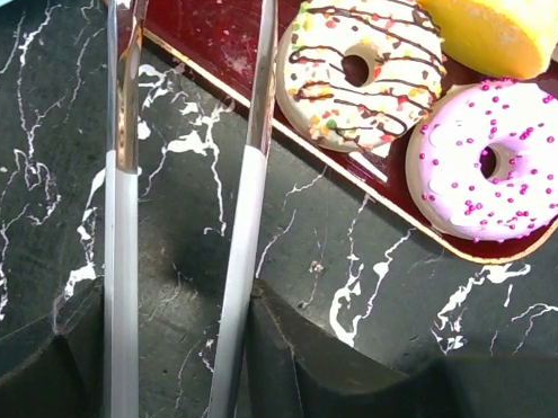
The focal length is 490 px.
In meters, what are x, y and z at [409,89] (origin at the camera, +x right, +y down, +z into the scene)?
(0.051, -0.048, 0.209)

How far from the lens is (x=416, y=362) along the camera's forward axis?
0.256 metres

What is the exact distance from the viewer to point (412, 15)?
0.683 ft

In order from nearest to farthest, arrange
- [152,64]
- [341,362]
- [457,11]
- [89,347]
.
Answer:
[341,362], [89,347], [457,11], [152,64]

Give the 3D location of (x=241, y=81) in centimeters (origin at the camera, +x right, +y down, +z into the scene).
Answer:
(-1.8, -6.0, 23.4)

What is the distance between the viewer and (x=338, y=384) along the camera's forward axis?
6.5cm

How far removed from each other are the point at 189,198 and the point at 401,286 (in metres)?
0.114

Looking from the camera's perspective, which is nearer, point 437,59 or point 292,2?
point 437,59

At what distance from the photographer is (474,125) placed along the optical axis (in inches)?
8.36

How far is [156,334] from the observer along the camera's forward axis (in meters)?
0.243

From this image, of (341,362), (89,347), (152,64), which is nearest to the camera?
(341,362)

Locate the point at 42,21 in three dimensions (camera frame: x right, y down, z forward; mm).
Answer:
(-114, -91, 225)

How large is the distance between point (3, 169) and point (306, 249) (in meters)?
0.157

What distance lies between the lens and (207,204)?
0.787 feet

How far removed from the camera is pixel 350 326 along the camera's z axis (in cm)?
25.2

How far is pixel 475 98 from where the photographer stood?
0.214 meters

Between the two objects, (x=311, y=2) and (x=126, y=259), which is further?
(x=311, y=2)

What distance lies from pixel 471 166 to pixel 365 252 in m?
0.063

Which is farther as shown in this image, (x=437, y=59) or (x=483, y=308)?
(x=483, y=308)

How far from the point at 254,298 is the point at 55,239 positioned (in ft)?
0.508

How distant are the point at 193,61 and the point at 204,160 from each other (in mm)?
47

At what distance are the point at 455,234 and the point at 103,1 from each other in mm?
196

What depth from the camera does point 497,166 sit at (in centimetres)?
23.9
